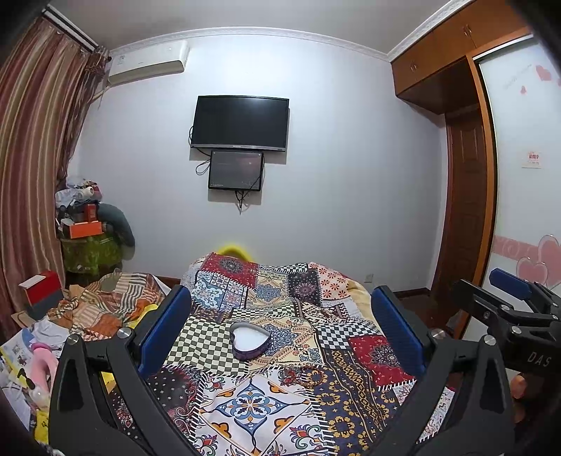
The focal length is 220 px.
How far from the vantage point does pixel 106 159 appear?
141.6cm

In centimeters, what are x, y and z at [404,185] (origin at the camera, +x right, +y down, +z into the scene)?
(115.5, -38.0, 176.7)

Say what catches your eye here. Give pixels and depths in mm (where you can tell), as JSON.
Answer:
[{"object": "wooden wardrobe", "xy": [466, 196]}, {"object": "patchwork quilt", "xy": [281, 403], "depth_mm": 258}, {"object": "wall-mounted television", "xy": [240, 123], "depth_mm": 1469}]

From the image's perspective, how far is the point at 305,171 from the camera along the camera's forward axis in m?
1.65

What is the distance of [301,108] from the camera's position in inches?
61.77

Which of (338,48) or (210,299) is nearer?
(210,299)

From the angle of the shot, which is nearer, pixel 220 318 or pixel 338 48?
pixel 220 318

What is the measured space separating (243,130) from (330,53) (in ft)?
3.84

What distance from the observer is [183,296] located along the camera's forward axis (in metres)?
0.10

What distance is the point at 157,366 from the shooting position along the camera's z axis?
6.7cm

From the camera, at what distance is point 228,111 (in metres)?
1.44

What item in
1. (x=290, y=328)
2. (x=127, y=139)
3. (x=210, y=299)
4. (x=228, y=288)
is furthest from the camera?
(x=127, y=139)

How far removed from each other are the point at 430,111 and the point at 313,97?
1394 millimetres

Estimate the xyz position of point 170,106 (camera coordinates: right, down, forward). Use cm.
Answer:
(-93.1, -101.2, 143.8)

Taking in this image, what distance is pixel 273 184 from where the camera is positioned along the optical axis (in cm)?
164.0

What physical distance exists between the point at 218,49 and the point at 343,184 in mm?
1674

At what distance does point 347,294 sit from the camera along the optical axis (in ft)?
2.86

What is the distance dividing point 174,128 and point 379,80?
1.95 meters
